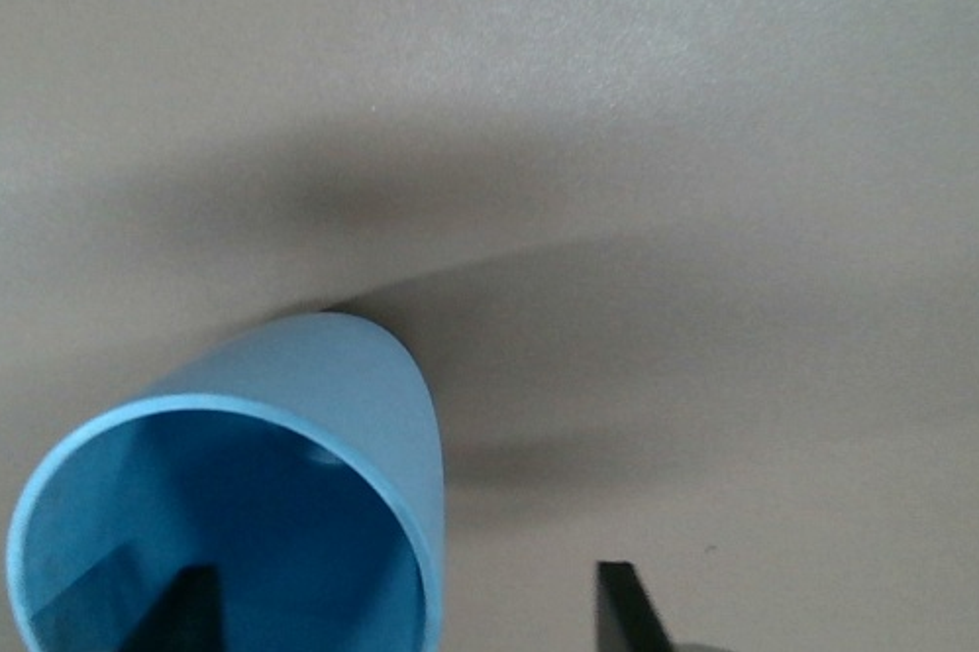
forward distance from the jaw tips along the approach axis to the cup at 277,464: 73 millimeters
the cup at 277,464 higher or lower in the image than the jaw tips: Higher
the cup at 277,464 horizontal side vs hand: Left
